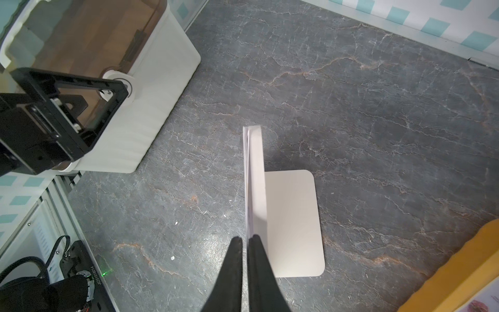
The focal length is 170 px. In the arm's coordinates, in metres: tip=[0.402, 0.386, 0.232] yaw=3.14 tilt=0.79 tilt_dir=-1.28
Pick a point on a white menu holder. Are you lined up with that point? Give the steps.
White menu holder: pixel (295, 216)
Spot straight below the gripper: (282, 221)
Gap right in the picture: about 0.021 m
Gap up in the picture: about 0.008 m
Picture right, in the arm's axes = (cos(yaw), sin(yaw)) = (cos(3.14), sin(3.14)) = (-1.000, 0.002)
Picture up, in the arm's axes = (-sin(yaw), cos(yaw)) = (-0.002, -1.000)
Move = gap right * picture right + gap up * picture up = 0.021 * (-1.000, 0.002) + 0.008 * (-0.002, -1.000) = (-0.021, -0.008) m
Target = tip + move = (0.402, 0.386) + (-0.021, -0.008) = (0.381, 0.378) m
Distance to move = sqrt((-0.021)^2 + (-0.008)^2) = 0.022 m
Lined up (within 0.02 m)? 0.022 >= 0.02, so no
